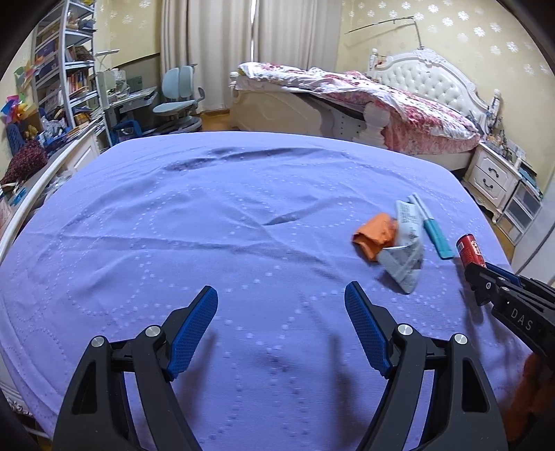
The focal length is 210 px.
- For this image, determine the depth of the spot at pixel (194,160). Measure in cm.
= 26.6
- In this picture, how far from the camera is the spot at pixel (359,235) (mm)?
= 172
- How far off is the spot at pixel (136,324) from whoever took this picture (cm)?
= 11.5
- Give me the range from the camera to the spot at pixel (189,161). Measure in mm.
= 264
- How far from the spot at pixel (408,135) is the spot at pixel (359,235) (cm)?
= 82.3
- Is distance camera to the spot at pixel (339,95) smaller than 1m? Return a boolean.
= true
